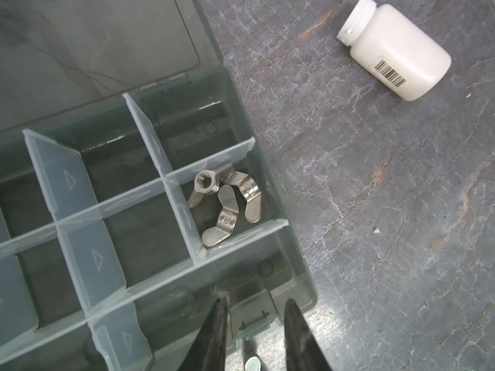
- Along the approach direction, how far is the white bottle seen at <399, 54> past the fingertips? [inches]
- 6.9 in
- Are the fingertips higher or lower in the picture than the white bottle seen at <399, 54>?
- lower
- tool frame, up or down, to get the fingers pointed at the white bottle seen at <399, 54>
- up
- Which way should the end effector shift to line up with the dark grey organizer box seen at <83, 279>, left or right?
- left
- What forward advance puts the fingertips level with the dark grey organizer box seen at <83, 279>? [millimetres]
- 41 mm
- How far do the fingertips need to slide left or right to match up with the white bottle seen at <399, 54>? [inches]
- right 5.5 in
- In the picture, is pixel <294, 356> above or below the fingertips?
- below
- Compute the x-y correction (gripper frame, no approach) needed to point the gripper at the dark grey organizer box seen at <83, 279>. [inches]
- left 4.6 in, down 1.2 in
